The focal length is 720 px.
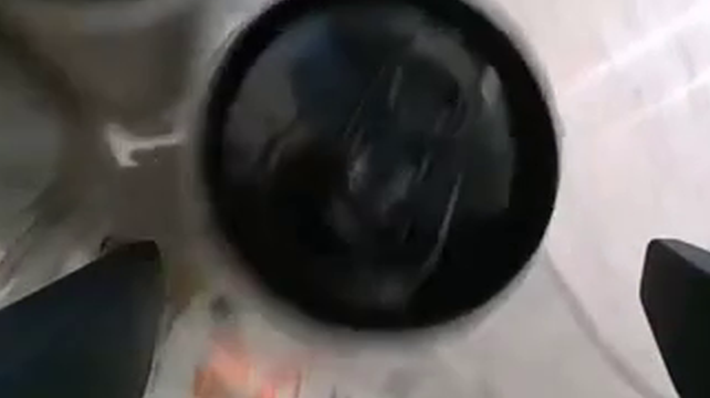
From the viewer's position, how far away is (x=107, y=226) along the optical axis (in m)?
0.251

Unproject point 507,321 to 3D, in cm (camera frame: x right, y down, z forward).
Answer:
(6.1, 4.9, 29.4)

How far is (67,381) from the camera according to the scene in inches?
3.07

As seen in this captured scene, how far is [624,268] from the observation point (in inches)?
12.12

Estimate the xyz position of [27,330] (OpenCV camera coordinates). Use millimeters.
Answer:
(-34, 14, 75)

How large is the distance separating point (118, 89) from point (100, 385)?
0.183 meters

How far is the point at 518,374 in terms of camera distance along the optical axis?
0.296 m

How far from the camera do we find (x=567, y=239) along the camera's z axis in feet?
0.985

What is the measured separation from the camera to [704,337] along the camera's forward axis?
0.093 meters

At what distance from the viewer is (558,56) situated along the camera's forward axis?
0.296 m

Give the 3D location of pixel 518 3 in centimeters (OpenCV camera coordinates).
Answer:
(6.7, -8.1, 29.1)

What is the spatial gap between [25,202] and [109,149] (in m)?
0.033

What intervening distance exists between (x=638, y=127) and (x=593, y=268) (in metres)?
0.064

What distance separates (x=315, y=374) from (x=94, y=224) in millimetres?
97

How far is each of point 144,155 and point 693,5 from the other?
24.3 centimetres

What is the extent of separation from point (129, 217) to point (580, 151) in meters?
0.182

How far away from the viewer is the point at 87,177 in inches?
9.79

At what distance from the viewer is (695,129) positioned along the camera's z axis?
316 millimetres
